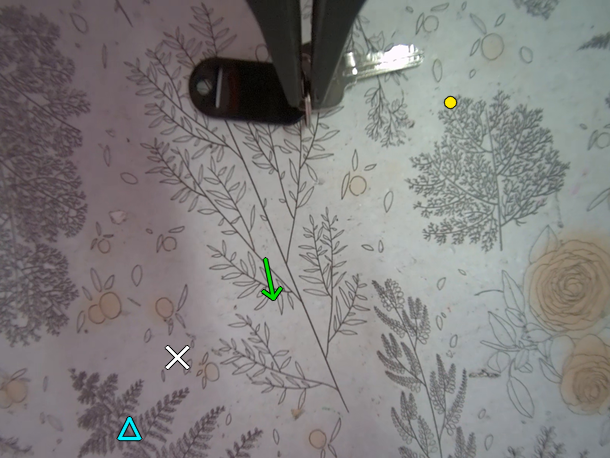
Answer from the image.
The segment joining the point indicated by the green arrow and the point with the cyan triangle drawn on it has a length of 88 mm.
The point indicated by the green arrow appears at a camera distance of 111 mm.
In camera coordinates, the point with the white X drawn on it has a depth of 114 mm.
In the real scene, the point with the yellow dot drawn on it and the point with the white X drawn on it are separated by 154 mm, point to point.
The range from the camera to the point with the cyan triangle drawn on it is 117 mm.
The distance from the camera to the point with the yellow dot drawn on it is 104 mm.
